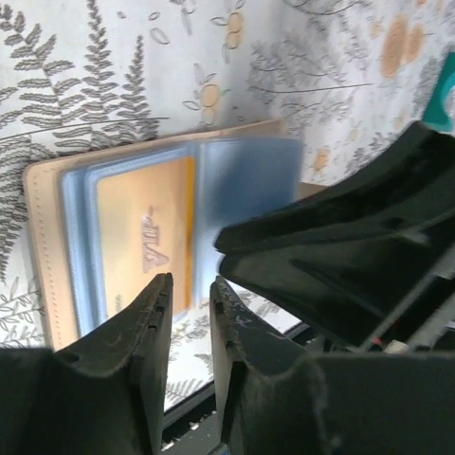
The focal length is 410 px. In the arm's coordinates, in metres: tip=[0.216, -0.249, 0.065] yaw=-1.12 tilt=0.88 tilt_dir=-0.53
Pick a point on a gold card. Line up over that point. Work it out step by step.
Gold card: at (144, 196)
Spot straight below the gripper: (115, 243)
Error right in the image ≈ 0.017 m
Error up in the image ≈ 0.019 m
Image right, in the arm's axes = (cos(yaw), sin(yaw)) = (cos(-1.12), sin(-1.12)) = (0.436, -0.900)
Image up, in the arm's axes = (-sin(yaw), cos(yaw)) = (0.900, 0.436)
Move = error right · image right + error up · image up = 0.017 · (0.436, -0.900) + 0.019 · (0.900, 0.436) = (0.025, -0.007) m
New position = tip + move = (0.216, -0.249) + (0.025, -0.007) = (0.241, -0.256) m
Distance to move = √(0.025² + (-0.007)²) = 0.026 m
Lined up to begin with (within 0.02 m)? 0.026 ≥ 0.02, so no
